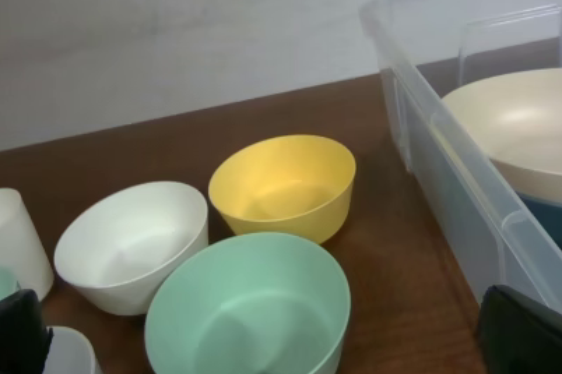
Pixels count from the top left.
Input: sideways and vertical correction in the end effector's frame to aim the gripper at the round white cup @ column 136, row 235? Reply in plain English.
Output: Move the gripper 4.5 in to the left and 6.5 in down.
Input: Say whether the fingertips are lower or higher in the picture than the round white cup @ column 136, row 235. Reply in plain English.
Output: The fingertips are lower in the picture.
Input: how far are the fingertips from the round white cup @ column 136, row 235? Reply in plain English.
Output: approx 12.6 in
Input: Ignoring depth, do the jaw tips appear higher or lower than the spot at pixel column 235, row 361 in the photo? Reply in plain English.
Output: The jaw tips are higher in the photo.
